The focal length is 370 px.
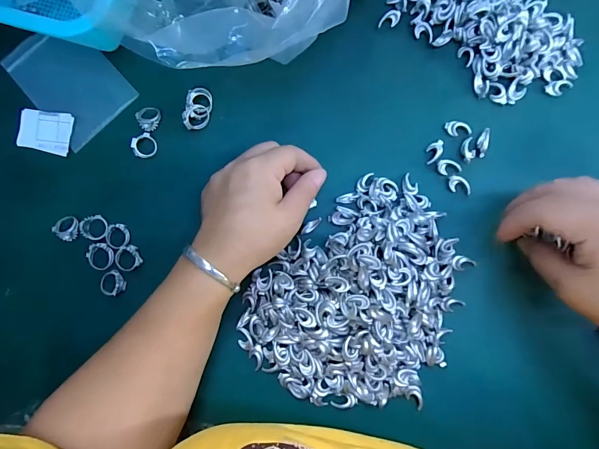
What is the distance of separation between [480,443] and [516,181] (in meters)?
0.205

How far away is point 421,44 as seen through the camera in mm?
333

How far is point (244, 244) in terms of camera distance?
25.3 cm

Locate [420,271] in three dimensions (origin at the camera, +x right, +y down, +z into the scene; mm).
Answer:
(89, 35, 288)

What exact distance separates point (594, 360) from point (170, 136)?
38.8 cm

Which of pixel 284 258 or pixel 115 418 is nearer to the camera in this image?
pixel 115 418

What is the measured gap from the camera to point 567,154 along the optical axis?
31.9 centimetres

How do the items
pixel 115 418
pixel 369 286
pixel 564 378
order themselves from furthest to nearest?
pixel 564 378 → pixel 369 286 → pixel 115 418

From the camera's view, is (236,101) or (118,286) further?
(236,101)

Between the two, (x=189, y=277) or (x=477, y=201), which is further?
(x=477, y=201)

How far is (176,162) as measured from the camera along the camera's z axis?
1.056 ft

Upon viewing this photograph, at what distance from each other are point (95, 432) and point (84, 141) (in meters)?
0.239

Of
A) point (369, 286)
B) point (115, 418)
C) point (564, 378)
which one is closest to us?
point (115, 418)

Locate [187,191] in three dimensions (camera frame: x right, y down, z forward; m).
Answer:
(-0.102, -0.030, 0.324)

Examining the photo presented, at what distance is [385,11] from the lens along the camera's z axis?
33.5 cm

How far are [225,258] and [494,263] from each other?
0.214 meters

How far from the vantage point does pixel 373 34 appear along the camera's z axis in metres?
0.335

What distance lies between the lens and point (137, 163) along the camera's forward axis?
12.47 inches

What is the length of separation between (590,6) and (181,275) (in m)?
0.404

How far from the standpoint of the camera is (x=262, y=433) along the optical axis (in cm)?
22.4

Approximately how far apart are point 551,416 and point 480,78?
0.901 ft

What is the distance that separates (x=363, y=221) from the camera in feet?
0.999

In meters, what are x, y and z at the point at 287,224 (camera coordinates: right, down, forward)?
(-0.010, 0.000, 0.267)
